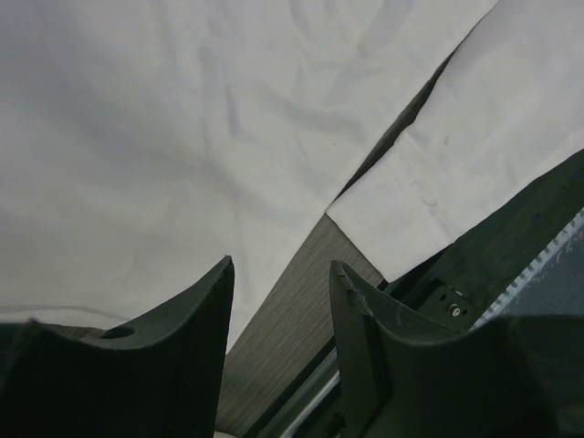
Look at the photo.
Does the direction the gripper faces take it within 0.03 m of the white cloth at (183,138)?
no
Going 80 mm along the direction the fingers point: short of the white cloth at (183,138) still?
no
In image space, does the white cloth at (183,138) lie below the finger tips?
no
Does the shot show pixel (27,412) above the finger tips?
no
